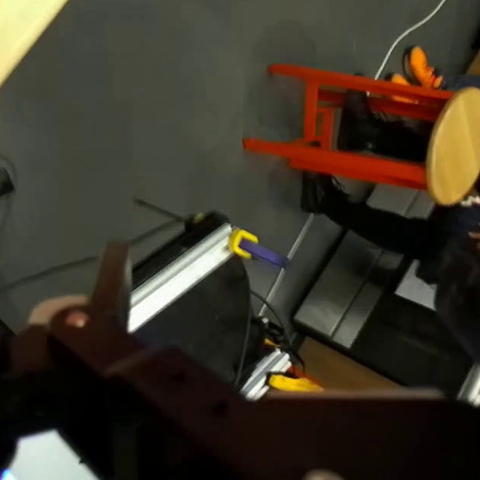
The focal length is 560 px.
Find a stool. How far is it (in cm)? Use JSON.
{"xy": [459, 146], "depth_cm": 210.8}
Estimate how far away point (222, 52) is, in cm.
220.3
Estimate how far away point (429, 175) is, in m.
2.006
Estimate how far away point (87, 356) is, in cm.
10.3
